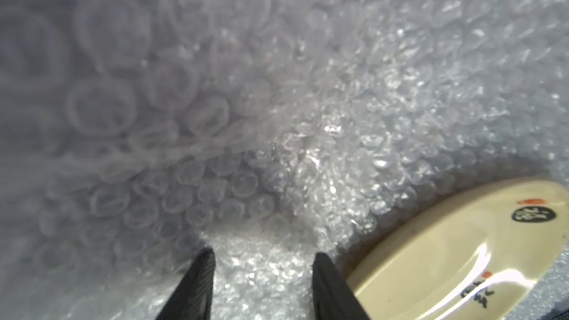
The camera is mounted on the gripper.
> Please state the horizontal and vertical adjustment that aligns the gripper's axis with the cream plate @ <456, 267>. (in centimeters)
To center the cream plate @ <456, 267> on the tool axis, the gripper moves 12.1 centimeters to the right and 4.8 centimeters down.
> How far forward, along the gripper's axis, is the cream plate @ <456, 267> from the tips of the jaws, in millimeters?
Around 34 millimeters to go.
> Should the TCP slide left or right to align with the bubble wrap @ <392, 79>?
Easy: right.
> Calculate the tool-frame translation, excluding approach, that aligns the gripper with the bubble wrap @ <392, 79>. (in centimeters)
The gripper should go 4.6 centimeters to the right and 6.4 centimeters up.
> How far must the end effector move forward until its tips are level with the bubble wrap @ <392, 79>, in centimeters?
Close to 1.8 centimeters.
